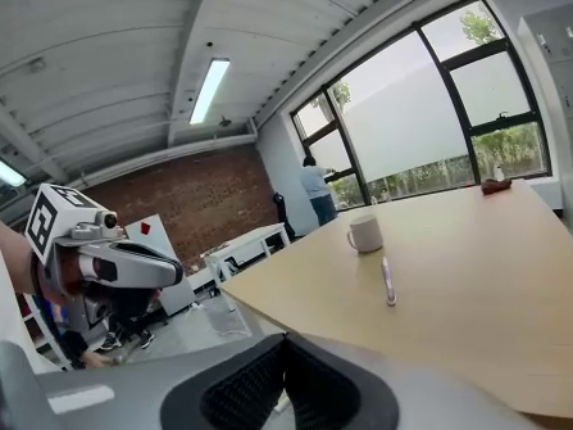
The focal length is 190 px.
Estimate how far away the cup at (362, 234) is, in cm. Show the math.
Real size ≈ 8.9 cm
Endpoints: (349, 239), (379, 229)
Size in the image = √((379 − 349)² + (239 − 229)²) = 32 px
Distance from the camera = focal length × real size ÷ size in the image = 190 × 8.9 ÷ 32 = 52.8 cm
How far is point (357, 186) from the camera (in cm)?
303.8
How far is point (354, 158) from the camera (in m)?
2.805
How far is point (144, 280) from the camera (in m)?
0.148
